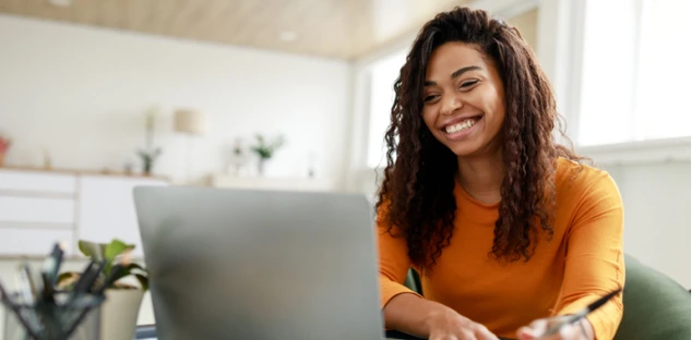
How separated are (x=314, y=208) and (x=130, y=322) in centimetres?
42

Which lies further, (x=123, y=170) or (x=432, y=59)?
(x=123, y=170)

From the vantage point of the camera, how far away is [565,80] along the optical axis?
375 centimetres

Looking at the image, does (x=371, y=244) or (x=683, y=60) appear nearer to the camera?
(x=371, y=244)

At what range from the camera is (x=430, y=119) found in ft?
4.43

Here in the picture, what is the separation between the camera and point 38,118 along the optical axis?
5.93 metres

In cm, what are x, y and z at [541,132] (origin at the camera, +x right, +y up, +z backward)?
(45, 9, -132)

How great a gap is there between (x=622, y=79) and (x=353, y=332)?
3338mm

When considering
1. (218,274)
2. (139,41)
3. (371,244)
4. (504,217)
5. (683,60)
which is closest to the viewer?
(371,244)

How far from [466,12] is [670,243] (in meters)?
2.21

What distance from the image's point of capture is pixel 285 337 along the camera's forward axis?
0.69 meters

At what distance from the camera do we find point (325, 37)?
6137mm

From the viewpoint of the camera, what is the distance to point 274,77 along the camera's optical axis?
22.6 ft

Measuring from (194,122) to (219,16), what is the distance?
1.18 metres

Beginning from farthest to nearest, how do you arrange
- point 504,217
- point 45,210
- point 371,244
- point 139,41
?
point 139,41
point 45,210
point 504,217
point 371,244

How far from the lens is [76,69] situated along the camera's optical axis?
610 centimetres

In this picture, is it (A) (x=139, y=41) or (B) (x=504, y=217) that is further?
(A) (x=139, y=41)

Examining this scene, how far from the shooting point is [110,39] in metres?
6.22

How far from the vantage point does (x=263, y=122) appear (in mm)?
6809

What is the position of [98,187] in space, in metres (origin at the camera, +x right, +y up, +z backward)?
(-2.37, -0.17, -5.51)

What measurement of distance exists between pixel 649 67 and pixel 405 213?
253 centimetres

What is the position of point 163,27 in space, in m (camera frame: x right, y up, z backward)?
(-1.92, 1.50, -6.05)

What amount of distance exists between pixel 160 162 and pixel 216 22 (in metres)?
1.71
